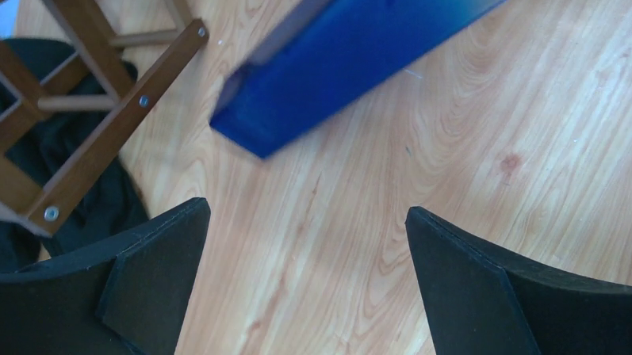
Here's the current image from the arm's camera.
Input: would 5 centimetres of forward travel leave the gripper short of the black cloth near (2, 247)
(Y/N)
Output: Y
Input: Should the hand be moved left or right to match up with the black cloth near (2, 247)?
Output: left
